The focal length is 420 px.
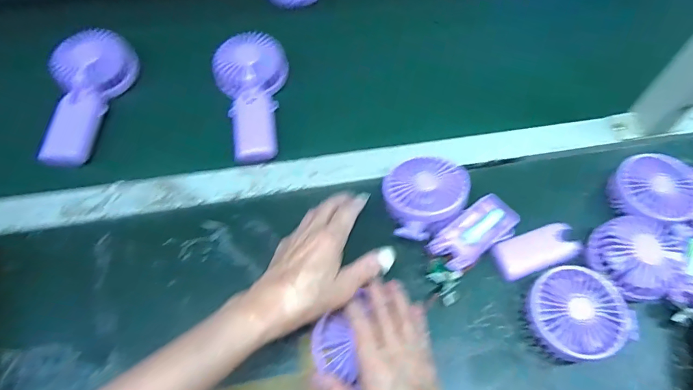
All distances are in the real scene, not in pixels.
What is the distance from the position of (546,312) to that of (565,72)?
1.769 feet

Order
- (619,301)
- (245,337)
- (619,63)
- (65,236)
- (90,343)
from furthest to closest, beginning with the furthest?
(619,63) > (65,236) > (90,343) > (619,301) > (245,337)

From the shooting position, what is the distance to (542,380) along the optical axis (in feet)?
1.295

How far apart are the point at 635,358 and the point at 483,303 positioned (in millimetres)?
160

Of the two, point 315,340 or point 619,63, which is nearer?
point 315,340

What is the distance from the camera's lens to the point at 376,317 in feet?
1.194

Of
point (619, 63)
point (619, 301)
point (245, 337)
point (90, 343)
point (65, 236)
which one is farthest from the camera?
point (619, 63)

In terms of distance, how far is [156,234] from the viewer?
48.5 cm

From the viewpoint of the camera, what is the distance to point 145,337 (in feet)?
1.426

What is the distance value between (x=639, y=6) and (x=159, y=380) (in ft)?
2.917

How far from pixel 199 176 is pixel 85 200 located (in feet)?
0.408

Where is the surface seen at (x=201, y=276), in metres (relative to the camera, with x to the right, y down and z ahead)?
(-0.152, 0.087, 0.466)

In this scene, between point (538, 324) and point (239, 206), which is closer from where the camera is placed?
point (538, 324)

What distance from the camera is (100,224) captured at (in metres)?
0.492

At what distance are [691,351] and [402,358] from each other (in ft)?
1.015

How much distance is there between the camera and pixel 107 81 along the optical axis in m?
0.573

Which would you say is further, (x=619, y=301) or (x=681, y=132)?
(x=681, y=132)

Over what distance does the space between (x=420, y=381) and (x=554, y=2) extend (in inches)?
28.74

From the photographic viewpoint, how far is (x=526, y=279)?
431 millimetres

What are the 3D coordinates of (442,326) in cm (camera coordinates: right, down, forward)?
(10.3, 13.9, 43.5)

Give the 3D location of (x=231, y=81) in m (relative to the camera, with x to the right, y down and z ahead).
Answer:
(-0.147, -0.148, 0.560)

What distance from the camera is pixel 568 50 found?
72.7 centimetres

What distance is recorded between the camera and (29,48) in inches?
37.84
